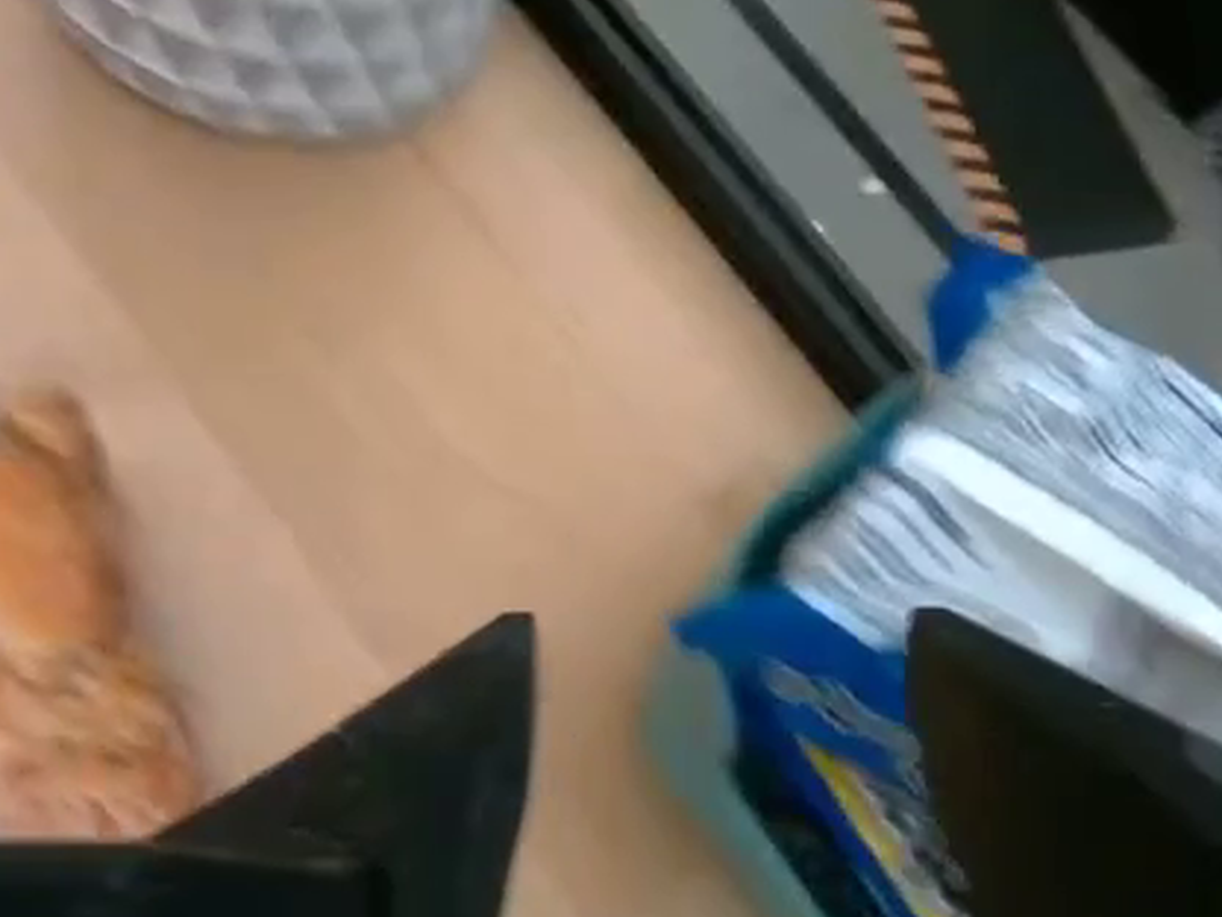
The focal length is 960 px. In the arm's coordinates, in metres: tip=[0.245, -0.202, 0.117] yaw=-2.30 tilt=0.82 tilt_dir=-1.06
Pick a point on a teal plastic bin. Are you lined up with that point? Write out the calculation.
Teal plastic bin: pixel (691, 733)
Spot straight below the gripper: (490, 768)
Error right in the image ≈ 0.039 m
Error up in the image ≈ 0.006 m
Image right, in the arm's axes = (cos(yaw), sin(yaw)) = (cos(-2.30), sin(-2.30)) = (-0.666, -0.746)
Image up, in the arm's axes = (-sin(yaw), cos(yaw)) = (0.746, -0.666)
Move = error right × image right + error up × image up = 0.039 × (-0.666, -0.746) + 0.006 × (0.746, -0.666) = (-0.021, -0.033) m
New position = tip + move = (0.245, -0.202) + (-0.021, -0.033) = (0.224, -0.235) m
Length of the move = √((-0.021)² + (-0.033)²) = 0.039 m
Lined up (within 0.02 m)? 0.039 ≥ 0.02, so no
